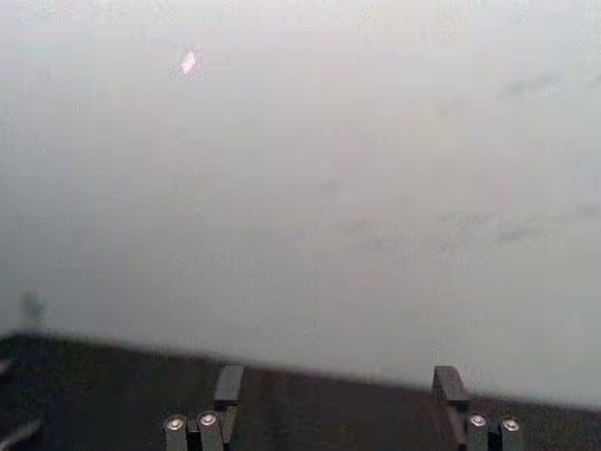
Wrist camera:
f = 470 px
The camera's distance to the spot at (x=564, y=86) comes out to 12.9 inches.
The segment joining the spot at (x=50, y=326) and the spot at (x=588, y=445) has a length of 31.0 inches.
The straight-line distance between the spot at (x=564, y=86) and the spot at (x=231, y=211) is 13.3 inches.
